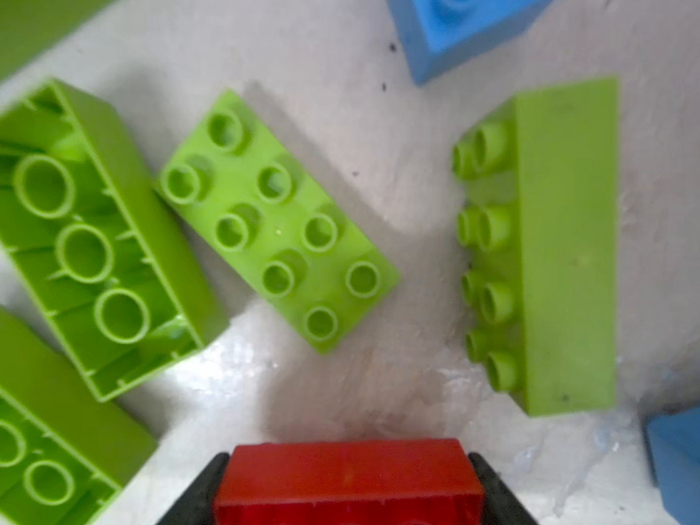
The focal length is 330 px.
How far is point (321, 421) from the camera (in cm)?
11.2
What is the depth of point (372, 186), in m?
0.098
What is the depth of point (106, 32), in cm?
9.1
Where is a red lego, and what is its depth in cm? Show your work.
Pixel: (348, 492)
Endpoints: (215, 515), (480, 515)
Size in the image = 480 - 215 = 265 px
Actual size ≈ 6.1 cm
Distance = focal length * actual size / size in the image = 330 * 6.1 / 265 = 7.6 cm
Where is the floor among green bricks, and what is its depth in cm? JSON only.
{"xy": [372, 187], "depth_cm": 9.8}
